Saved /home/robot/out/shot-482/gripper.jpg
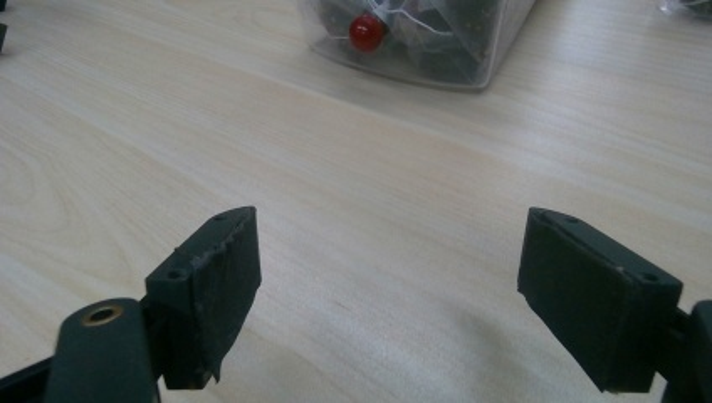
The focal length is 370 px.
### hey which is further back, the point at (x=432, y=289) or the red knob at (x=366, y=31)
red knob at (x=366, y=31)

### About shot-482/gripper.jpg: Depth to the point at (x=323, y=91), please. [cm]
20.5

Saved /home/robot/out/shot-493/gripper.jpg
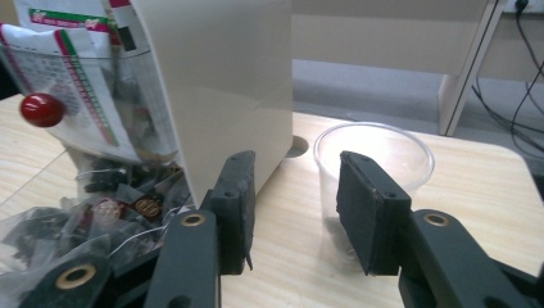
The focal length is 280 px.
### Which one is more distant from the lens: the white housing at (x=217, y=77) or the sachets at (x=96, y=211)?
sachets

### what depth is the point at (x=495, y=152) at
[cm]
31.4

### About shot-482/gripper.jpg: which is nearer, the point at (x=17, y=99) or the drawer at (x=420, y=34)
drawer at (x=420, y=34)

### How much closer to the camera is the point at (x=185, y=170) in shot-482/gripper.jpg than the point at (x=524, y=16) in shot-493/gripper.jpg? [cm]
91.4

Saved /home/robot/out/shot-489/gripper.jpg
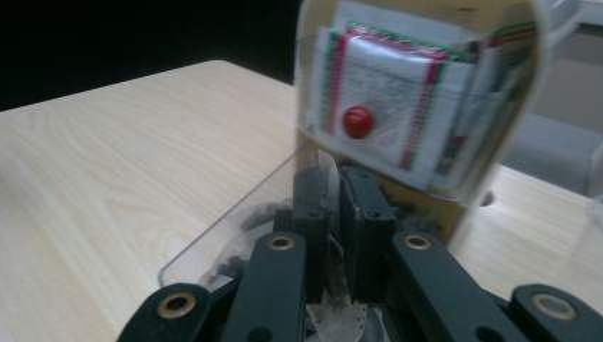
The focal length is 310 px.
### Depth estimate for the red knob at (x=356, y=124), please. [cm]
15.9

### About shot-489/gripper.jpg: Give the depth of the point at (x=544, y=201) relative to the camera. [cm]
33.8

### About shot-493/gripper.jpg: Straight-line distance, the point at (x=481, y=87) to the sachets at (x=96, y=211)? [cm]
220.0

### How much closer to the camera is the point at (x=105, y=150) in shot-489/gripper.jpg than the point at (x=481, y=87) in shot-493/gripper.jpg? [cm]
139.5

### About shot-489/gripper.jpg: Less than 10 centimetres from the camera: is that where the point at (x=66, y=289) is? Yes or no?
No.

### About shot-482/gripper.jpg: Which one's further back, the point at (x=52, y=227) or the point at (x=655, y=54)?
point at (x=655, y=54)

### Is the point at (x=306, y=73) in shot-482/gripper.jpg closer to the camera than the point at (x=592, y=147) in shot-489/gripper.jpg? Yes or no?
Yes.

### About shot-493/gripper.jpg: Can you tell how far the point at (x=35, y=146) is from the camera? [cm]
37.2

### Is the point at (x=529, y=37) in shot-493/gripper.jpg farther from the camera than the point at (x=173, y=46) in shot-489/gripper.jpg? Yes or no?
Yes.

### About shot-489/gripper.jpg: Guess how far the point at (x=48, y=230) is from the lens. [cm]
26.7

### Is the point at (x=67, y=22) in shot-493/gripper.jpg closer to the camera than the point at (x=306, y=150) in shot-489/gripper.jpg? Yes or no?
Yes.

